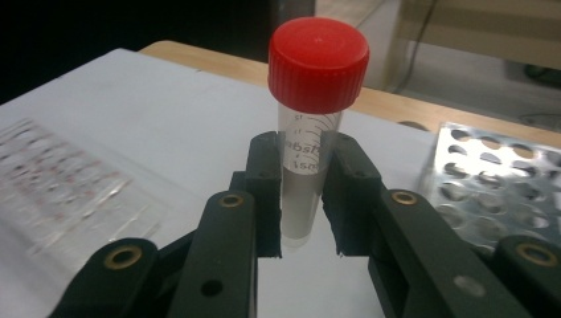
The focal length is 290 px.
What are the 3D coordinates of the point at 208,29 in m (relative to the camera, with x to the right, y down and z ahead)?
(-0.315, -0.564, 1.256)

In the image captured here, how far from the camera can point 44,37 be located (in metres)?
0.714

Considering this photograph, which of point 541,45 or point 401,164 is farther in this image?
point 541,45

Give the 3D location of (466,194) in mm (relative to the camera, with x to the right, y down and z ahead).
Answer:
(136, 26, 208)

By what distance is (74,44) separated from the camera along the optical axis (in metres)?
0.790

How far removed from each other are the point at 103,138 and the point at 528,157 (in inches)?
17.80

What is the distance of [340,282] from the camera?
0.774 ft

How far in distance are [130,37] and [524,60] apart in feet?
5.167

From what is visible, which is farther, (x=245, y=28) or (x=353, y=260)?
(x=245, y=28)

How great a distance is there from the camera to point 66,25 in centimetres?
76.1

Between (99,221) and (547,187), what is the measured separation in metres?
0.359

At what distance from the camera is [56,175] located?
234mm

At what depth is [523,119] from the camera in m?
1.443

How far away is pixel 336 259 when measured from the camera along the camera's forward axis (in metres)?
0.250

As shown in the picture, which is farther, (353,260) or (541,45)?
(541,45)

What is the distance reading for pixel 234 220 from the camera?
6.5 centimetres

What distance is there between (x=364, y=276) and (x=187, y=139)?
0.257 meters
